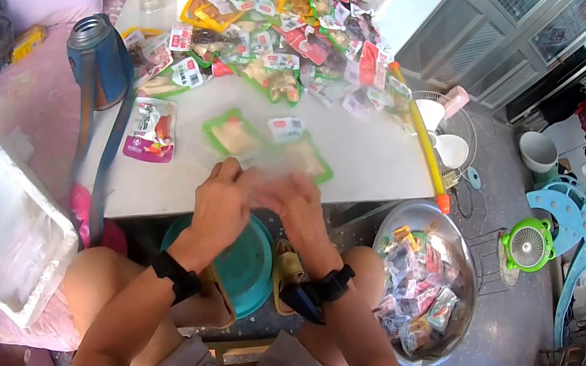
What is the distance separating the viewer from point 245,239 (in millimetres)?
753

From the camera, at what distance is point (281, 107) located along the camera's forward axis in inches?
21.09

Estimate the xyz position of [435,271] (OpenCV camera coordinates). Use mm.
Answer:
(642, 371, 1040)

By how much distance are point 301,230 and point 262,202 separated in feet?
0.279

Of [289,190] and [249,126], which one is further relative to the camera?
[249,126]

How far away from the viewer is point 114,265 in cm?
30.0

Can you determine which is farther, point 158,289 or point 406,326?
point 406,326

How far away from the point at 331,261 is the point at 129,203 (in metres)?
0.315

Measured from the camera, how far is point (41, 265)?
267 mm

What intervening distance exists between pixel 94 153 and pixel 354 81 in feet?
1.859

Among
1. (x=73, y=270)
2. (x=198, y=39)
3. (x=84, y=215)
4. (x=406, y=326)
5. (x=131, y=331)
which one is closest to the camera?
(x=131, y=331)

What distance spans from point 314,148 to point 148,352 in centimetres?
45.8

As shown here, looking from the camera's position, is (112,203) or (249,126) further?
(249,126)

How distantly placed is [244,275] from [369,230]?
553 mm

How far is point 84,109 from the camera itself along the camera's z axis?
346 mm

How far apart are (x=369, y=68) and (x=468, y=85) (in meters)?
1.482

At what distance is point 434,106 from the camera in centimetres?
101.8

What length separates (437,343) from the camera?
0.898 m

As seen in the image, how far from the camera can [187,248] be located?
31.0 cm

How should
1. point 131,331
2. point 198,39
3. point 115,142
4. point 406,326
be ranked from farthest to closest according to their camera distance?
point 406,326 > point 198,39 > point 115,142 > point 131,331

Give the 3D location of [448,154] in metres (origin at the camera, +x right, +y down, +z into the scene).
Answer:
(0.664, -0.134, 1.023)

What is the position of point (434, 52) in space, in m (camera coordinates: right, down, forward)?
(0.838, -0.786, 1.317)

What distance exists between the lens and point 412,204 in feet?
3.124
